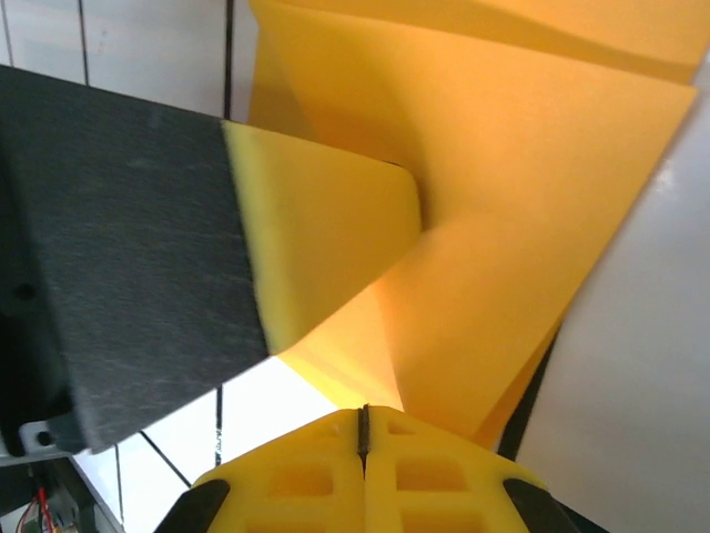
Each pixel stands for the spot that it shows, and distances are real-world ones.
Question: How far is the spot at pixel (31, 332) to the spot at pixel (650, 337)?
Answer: approximately 103 millimetres

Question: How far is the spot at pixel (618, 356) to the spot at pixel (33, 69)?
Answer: approximately 278 millimetres

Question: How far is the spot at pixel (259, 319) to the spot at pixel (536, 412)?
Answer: approximately 57 millimetres

